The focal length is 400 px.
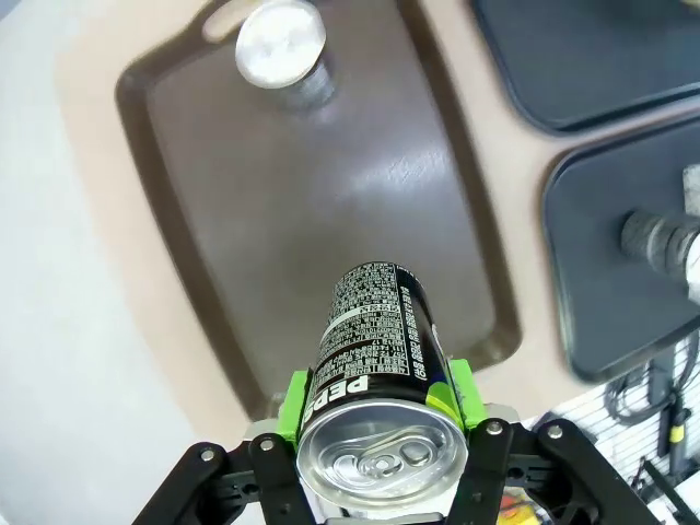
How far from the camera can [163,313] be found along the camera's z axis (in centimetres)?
38.5

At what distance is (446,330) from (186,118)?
1.057 ft

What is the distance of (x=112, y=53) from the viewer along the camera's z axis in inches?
12.40

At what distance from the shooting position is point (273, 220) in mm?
354

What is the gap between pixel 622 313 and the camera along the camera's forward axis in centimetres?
37.2

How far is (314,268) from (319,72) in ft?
0.598

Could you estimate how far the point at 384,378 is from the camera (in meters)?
0.111

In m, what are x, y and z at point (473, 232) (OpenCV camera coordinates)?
(0.113, -0.033, 0.352)

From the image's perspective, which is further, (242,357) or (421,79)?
(242,357)

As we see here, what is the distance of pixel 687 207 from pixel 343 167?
39.6 centimetres

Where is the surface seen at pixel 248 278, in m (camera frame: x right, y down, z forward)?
(-0.096, 0.010, 0.369)

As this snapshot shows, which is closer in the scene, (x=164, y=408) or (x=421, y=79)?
(x=421, y=79)

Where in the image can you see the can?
(378, 339)

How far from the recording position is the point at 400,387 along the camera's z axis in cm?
10.7

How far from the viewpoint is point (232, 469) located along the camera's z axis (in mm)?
97

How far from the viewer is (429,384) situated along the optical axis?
112 mm

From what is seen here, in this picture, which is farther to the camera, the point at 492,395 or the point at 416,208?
the point at 492,395

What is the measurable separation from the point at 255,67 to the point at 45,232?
35.0 cm
